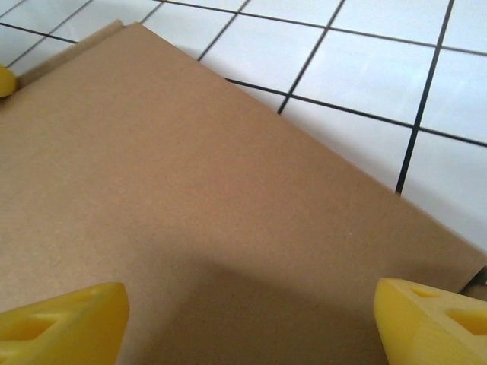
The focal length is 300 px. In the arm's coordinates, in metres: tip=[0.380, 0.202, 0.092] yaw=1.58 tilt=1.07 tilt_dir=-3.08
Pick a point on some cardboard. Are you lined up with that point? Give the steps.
Cardboard: pixel (151, 178)
Spot straight below the gripper: (258, 317)
Offset right in the image: about -0.054 m
Offset up in the image: about 0.072 m
Image right, in the arm's axes = (cos(yaw), sin(yaw)) = (cos(1.58), sin(1.58)) = (-0.009, 1.000)
Image up, in the arm's axes = (-sin(yaw), cos(yaw)) = (-1.000, -0.009)
Move = offset right * image right + offset up * image up = -0.054 * (-0.009, 1.000) + 0.072 * (-1.000, -0.009) = (-0.072, -0.055) m
Goal = tip + move = (0.380, 0.202) + (-0.072, -0.055) = (0.308, 0.147) m
Length of the move = sqrt((-0.072)^2 + (-0.055)^2) = 0.091 m
Lined up (within 0.02 m)? 0.091 >= 0.02, so no
